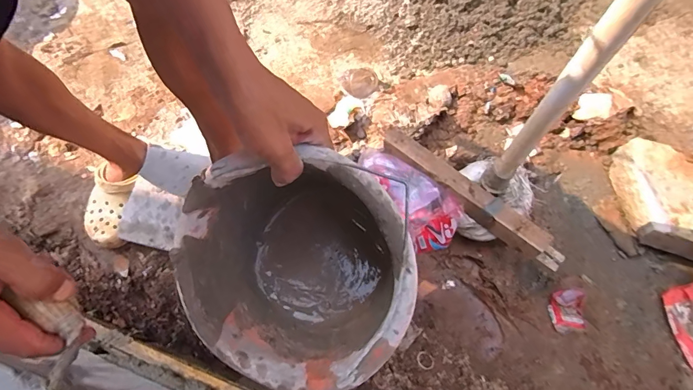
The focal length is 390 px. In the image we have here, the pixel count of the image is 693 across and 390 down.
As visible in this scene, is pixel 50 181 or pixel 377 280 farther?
pixel 50 181

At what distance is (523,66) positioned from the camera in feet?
2.96

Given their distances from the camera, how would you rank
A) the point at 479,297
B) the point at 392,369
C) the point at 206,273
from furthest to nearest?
the point at 479,297 → the point at 392,369 → the point at 206,273

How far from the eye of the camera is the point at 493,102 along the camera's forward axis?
0.86m

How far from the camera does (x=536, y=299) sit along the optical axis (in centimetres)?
74.5

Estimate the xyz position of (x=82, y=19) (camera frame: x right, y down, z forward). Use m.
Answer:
(-0.670, -0.446, 0.986)

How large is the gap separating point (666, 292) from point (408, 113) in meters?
0.60

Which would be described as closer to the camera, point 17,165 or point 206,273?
point 206,273

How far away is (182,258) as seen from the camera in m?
0.42

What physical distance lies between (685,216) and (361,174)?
689mm

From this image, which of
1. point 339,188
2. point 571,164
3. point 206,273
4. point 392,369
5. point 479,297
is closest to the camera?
point 206,273

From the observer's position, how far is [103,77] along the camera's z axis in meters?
0.95

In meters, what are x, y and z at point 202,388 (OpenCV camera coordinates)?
(-0.226, 0.303, 0.608)

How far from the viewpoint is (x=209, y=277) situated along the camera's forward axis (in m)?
0.45

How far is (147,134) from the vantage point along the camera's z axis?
0.93m

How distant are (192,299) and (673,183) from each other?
85.6 centimetres

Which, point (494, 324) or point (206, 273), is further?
point (494, 324)

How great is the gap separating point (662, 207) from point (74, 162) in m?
1.22

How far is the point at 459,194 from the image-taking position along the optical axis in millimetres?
706

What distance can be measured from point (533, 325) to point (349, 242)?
44.6cm

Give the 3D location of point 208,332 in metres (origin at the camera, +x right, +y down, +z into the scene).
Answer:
(-0.149, 0.149, 0.420)

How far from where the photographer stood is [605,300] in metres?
0.73

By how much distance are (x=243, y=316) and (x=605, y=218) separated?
0.73m
